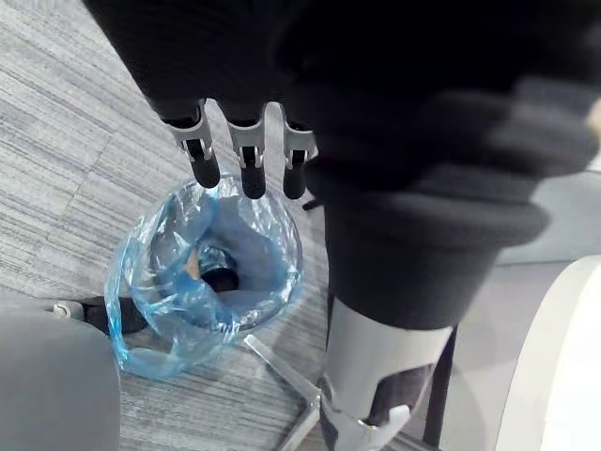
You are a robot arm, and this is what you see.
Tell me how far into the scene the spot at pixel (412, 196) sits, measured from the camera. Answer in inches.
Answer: Its depth is about 2.0 in.
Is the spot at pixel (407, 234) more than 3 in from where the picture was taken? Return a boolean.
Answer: False
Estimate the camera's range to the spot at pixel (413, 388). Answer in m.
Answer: Its depth is about 0.073 m.
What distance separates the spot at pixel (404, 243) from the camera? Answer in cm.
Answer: The depth is 5.4 cm.
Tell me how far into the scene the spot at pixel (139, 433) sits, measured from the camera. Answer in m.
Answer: It's 0.514 m away.
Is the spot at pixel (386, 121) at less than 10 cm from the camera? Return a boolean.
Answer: True
